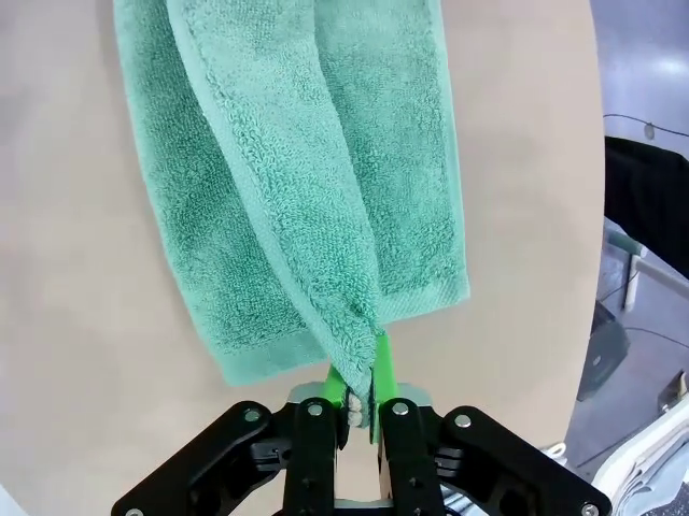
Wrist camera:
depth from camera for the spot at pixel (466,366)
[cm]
26.8cm
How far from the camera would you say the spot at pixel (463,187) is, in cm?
21.8cm
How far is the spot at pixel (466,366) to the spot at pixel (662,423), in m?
0.490m
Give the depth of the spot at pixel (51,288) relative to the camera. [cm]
18.7cm
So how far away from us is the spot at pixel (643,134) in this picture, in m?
1.244m
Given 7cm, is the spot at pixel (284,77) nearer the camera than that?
no
